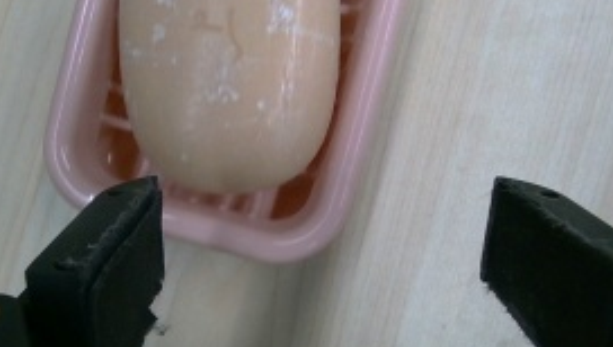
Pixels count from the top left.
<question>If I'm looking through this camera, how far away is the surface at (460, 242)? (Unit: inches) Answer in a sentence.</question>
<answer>The surface at (460, 242) sits 6.4 inches from the camera.</answer>
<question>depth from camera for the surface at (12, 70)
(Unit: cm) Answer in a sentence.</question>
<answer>The distance from the camera to the surface at (12, 70) is 16.1 centimeters.</answer>
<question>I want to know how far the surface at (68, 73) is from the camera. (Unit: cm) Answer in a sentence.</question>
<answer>Seen from the camera, the surface at (68, 73) lies at a depth of 13.0 centimeters.</answer>
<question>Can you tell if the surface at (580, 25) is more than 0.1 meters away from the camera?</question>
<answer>yes</answer>
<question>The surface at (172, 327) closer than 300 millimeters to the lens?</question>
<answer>yes</answer>
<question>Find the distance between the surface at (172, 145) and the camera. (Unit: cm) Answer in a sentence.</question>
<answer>The estimated depth of the surface at (172, 145) from the camera is 12.1 centimeters.</answer>
